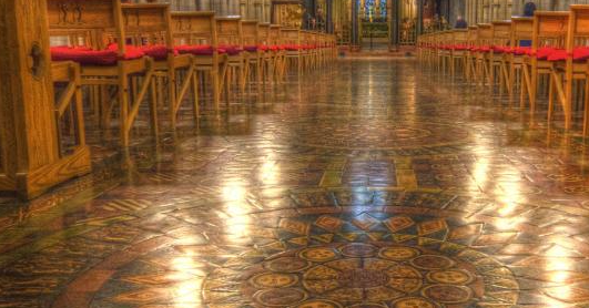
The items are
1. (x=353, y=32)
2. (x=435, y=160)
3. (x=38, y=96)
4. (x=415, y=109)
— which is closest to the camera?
(x=38, y=96)

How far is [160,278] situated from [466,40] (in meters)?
10.7

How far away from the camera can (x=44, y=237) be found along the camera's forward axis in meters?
2.67

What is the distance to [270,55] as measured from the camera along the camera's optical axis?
10.2 m

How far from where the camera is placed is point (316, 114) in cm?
642

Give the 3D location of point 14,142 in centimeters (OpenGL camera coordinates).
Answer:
(-148, 7, -330)

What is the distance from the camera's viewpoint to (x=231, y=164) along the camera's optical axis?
4032mm

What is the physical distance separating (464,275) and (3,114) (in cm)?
257

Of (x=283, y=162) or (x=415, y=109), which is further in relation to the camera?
(x=415, y=109)

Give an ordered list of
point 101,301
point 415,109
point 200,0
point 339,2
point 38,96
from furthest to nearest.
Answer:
point 339,2 → point 200,0 → point 415,109 → point 38,96 → point 101,301

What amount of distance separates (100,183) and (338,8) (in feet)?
115

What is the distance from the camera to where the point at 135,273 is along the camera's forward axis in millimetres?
2244

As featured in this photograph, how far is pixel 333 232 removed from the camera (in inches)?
102

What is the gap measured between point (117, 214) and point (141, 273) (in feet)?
2.63

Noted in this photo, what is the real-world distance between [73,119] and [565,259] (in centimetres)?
408

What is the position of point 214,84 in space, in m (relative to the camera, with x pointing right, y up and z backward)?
(-0.88, 0.81, -6.74)

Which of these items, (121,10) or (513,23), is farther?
(513,23)

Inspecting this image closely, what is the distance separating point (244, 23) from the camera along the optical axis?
903cm

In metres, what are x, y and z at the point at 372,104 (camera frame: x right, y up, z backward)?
(1.01, 0.64, -7.25)

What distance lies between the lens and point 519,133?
4.98m

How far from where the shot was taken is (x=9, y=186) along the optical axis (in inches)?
130

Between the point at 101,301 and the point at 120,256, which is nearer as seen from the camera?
the point at 101,301

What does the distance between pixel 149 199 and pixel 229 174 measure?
65 centimetres
